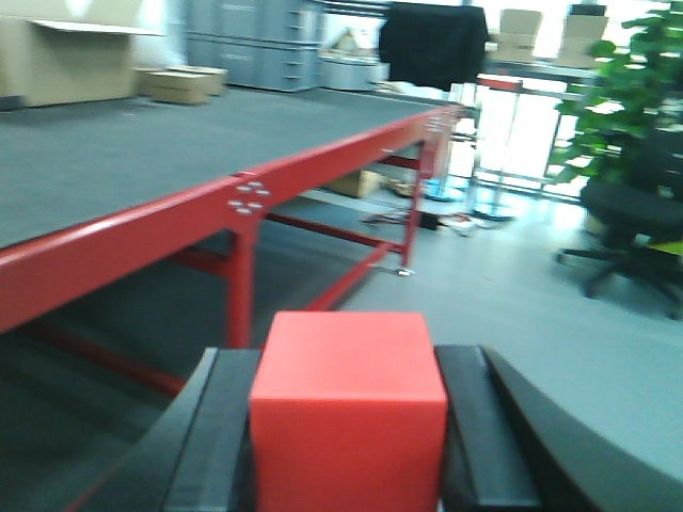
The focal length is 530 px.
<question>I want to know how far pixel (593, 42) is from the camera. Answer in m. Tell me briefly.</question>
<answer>3.24 metres or so.</answer>
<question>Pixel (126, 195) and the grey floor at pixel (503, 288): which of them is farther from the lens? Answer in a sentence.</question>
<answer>The grey floor at pixel (503, 288) is deeper.</answer>
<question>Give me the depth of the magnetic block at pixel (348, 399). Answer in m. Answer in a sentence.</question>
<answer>It's 0.09 metres away.</answer>
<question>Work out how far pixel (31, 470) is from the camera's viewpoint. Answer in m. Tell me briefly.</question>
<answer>Roughly 1.33 metres.</answer>
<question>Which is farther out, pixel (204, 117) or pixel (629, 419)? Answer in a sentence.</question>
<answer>It would be pixel (629, 419).</answer>
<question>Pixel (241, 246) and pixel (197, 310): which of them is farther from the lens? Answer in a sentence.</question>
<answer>Pixel (197, 310), it's more distant.</answer>
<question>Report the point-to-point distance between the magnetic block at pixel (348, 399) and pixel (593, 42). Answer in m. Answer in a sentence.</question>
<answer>The distance is about 3.70 metres.</answer>
